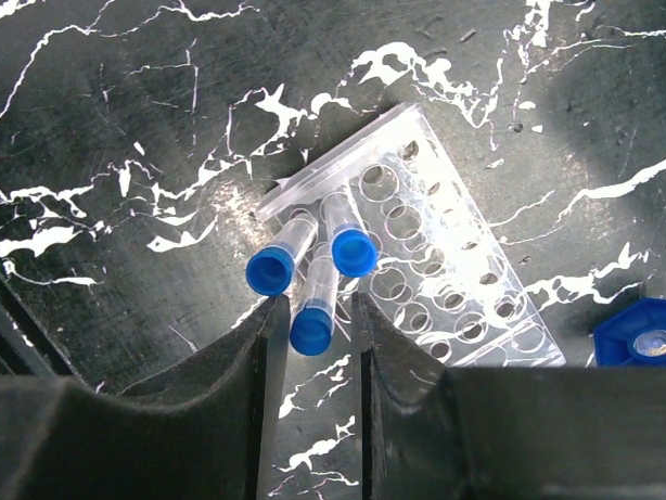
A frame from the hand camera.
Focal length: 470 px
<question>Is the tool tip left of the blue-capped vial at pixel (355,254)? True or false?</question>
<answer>True</answer>
